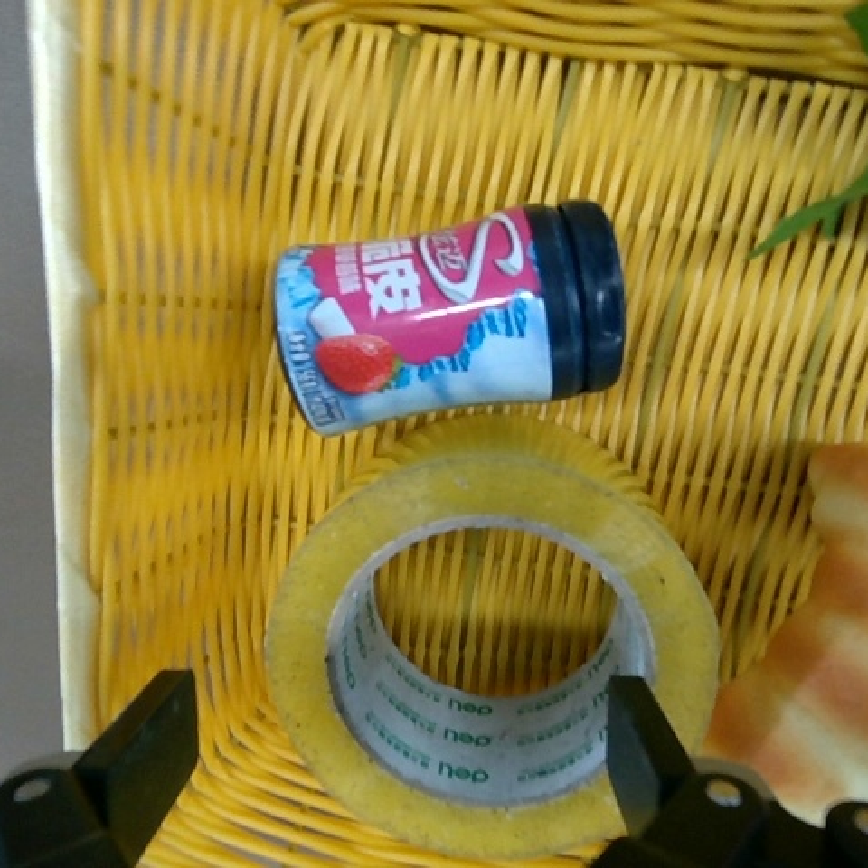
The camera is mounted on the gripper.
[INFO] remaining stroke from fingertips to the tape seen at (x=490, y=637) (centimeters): 6.1
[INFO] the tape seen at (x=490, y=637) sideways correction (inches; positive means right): 0.9
